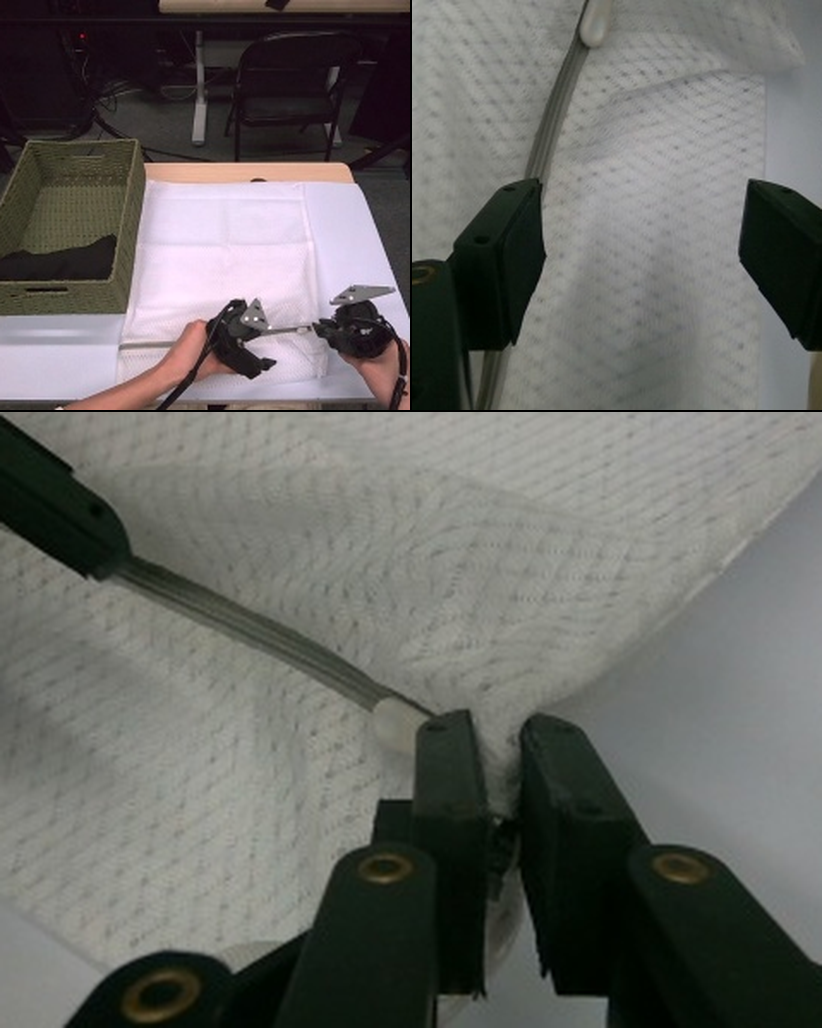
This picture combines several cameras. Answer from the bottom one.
### Work out whether point (583, 744) or the small white zipper stop at (392, 726) is the more distant one.
a. the small white zipper stop at (392, 726)
b. point (583, 744)
a. the small white zipper stop at (392, 726)

### For the log: distance between the small white zipper stop at (392, 726) and point (786, 519)?
a. 0.067 meters
b. 0.132 meters
c. 0.034 meters
b. 0.132 meters

### How far does the camera sit from point (814, 836)?
a. 0.085 meters
b. 0.153 meters
c. 0.494 meters
d. 0.275 meters
b. 0.153 meters

### Find the real distance, not the image one, between point (278, 833) and point (583, 744).
a. 0.331 meters
b. 0.211 meters
c. 0.135 meters
d. 0.086 meters
d. 0.086 meters

### If you measured from the camera, would point (278, 833) or point (786, 519) be closer?
a. point (786, 519)
b. point (278, 833)
b. point (278, 833)

